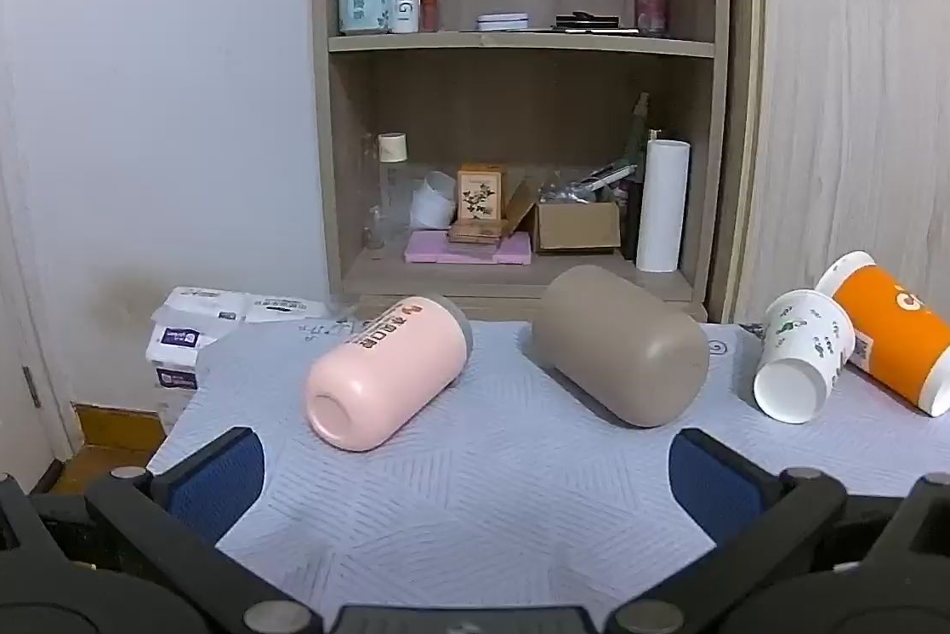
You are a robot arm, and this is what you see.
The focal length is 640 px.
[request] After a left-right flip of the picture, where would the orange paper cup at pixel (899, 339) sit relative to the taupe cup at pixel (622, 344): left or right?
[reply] left
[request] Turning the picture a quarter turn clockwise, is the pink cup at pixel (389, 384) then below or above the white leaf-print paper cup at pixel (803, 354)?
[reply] above
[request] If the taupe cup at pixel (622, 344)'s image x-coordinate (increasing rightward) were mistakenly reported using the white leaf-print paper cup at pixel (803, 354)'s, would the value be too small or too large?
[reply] too large
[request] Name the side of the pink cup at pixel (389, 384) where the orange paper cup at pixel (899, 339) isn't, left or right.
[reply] left
